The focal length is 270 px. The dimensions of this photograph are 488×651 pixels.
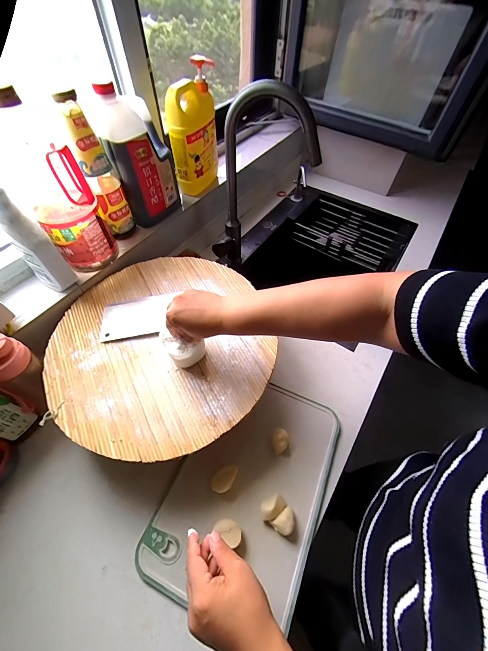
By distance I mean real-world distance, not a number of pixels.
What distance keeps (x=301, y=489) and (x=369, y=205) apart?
104.4cm

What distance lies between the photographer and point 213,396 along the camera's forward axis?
47.0 cm

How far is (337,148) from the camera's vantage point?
1099 millimetres

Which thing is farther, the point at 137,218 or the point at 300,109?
the point at 137,218

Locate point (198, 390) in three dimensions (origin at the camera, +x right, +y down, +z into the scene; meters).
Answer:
(-0.079, 0.113, 0.477)

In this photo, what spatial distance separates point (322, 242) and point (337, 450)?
30.41 inches

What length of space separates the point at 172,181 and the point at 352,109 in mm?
655

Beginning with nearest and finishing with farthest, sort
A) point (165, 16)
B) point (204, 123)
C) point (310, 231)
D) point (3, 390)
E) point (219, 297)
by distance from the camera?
1. point (219, 297)
2. point (3, 390)
3. point (204, 123)
4. point (310, 231)
5. point (165, 16)

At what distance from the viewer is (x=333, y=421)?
0.568 m

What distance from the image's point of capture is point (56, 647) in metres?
0.398

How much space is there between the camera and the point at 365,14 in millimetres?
807

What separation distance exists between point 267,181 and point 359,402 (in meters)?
0.987

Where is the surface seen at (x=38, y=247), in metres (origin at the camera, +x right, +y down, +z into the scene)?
(-0.371, -0.140, 0.495)

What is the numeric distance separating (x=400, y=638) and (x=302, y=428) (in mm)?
344

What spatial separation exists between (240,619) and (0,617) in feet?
1.406

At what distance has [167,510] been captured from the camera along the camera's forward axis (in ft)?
1.578

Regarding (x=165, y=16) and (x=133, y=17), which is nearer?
(x=133, y=17)

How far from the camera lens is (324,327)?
1.125 feet

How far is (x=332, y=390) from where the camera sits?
0.619m

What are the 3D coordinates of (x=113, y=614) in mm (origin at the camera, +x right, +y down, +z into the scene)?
(-198, 437, 416)

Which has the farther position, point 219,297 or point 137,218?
point 137,218

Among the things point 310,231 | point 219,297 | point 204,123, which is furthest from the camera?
point 310,231

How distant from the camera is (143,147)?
580 mm
